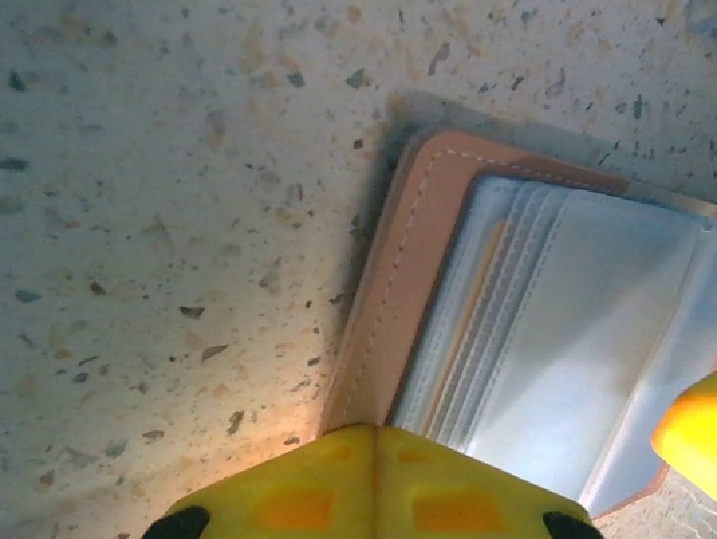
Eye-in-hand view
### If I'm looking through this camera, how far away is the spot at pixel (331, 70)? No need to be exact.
0.07 metres.

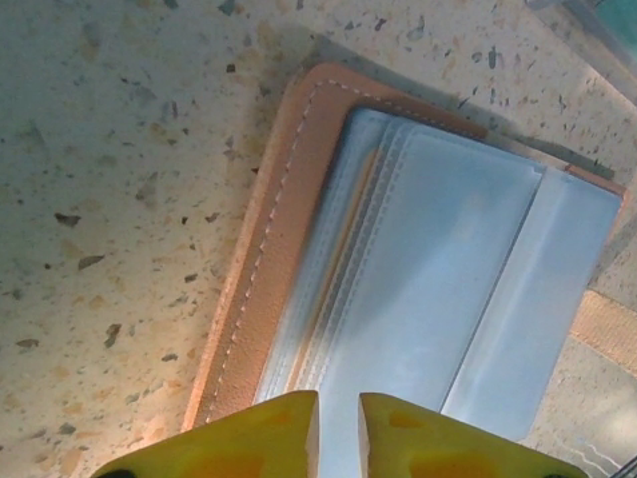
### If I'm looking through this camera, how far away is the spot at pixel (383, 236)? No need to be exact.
0.10 metres.

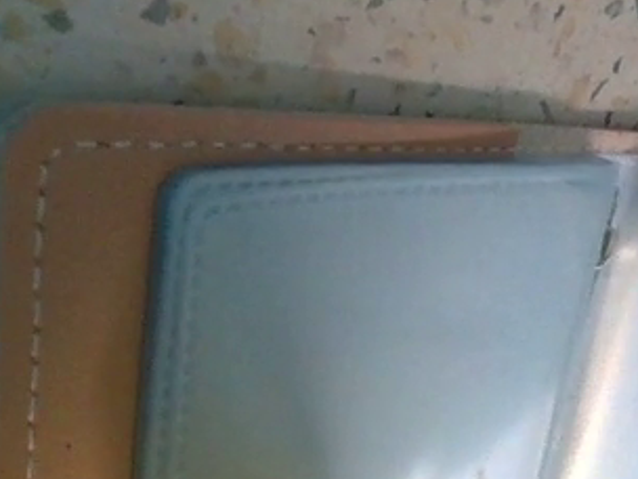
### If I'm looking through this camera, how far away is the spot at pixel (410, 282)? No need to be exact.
0.09 metres.

